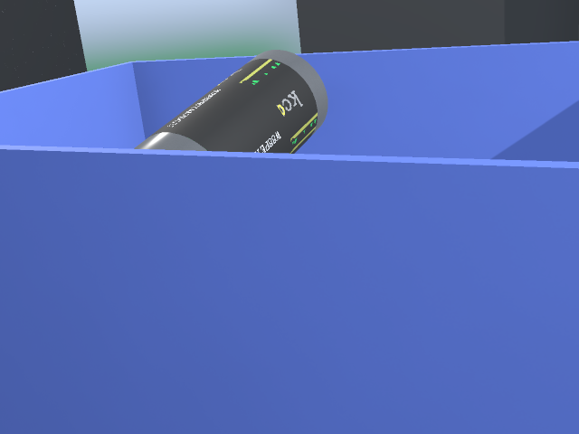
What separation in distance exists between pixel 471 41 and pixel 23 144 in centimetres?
37.4

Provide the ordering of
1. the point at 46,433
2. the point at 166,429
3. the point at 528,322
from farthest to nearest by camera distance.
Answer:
the point at 46,433 → the point at 166,429 → the point at 528,322

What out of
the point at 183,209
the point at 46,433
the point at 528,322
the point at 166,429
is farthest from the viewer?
the point at 46,433

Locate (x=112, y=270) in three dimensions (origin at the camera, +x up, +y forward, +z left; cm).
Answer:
(-2.0, 26.6, 6.6)

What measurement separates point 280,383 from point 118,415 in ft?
0.282

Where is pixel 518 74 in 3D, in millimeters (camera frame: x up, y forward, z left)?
(84, 420, -135)

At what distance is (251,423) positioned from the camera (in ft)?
0.846

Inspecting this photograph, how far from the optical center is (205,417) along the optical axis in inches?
10.57

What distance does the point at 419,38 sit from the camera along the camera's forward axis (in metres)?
0.638

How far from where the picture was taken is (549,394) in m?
0.199

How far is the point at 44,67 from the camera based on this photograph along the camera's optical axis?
219.3 centimetres

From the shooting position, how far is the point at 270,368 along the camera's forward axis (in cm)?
24.5

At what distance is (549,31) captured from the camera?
57.2 cm

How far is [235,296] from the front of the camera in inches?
9.50

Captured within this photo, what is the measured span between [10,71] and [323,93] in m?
1.925

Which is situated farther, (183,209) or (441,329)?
(183,209)

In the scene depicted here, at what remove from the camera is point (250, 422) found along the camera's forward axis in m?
0.258

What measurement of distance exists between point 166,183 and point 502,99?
0.261 meters

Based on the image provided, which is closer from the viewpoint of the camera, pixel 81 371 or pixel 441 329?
pixel 441 329

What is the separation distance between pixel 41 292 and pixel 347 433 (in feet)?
0.451

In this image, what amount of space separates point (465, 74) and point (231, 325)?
0.258m

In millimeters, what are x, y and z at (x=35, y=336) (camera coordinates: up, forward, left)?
(-51, 302, 107)

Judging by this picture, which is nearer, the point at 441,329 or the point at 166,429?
the point at 441,329
